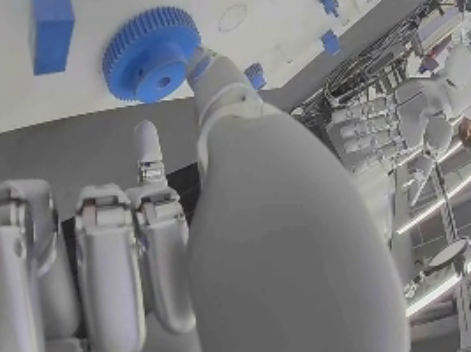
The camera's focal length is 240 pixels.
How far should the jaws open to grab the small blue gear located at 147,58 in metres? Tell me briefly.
0.05 m, roughly.
